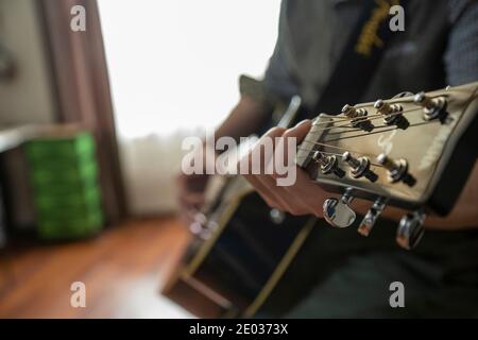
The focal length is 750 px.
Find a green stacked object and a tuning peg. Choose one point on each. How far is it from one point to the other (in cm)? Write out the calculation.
Green stacked object: pixel (65, 185), depth ≈ 255.4 cm
Tuning peg: pixel (340, 210), depth ≈ 59.3 cm
Gap in the image plane ≈ 66.9 cm
Depth gap = 255.4 − 59.3 = 196.1 cm
Distance = √(gap in the image plane² + depth gap²) = √(66.9² + 196.1²) = 207.2 cm
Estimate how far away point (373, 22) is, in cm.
79.2
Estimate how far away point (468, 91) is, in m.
0.533
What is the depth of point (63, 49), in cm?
252.7
